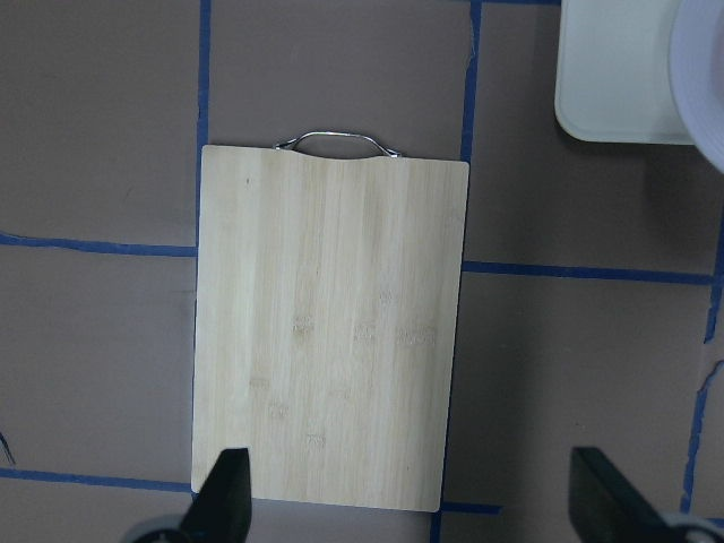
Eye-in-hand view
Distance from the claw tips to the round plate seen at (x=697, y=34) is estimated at 38.5 centimeters.
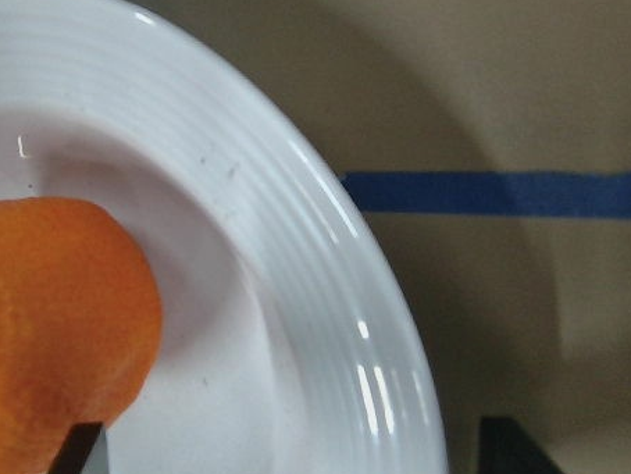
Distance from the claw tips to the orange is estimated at 7.4 centimeters.
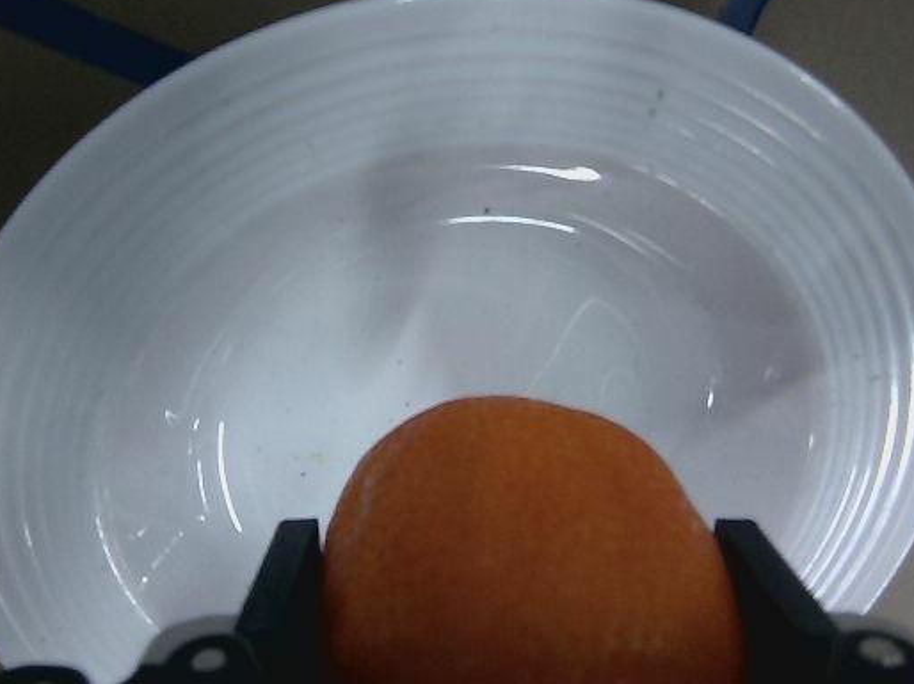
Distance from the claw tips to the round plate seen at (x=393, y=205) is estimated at 7.3 centimeters.
